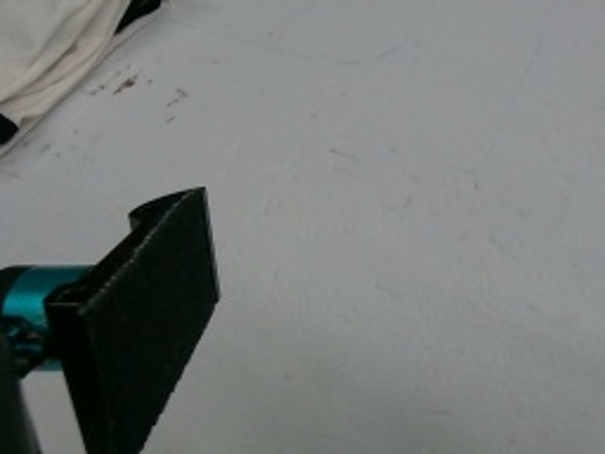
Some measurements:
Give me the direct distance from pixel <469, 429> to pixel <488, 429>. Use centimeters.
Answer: 0.6 centimeters
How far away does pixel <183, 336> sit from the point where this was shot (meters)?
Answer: 0.092 meters
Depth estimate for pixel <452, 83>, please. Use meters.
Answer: 0.257 meters
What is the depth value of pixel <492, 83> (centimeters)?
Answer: 25.4 centimeters
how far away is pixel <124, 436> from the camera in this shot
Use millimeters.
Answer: 75 millimeters
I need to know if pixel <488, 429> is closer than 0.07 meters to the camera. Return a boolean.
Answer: False
